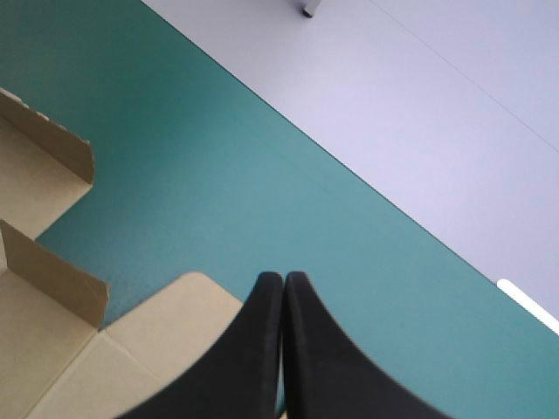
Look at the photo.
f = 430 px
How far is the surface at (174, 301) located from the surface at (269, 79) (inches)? around 42.5 inches
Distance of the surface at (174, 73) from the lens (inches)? around 20.4 inches
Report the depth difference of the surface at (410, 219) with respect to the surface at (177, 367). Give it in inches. around 6.8 inches
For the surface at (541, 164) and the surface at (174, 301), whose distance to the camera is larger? the surface at (541, 164)
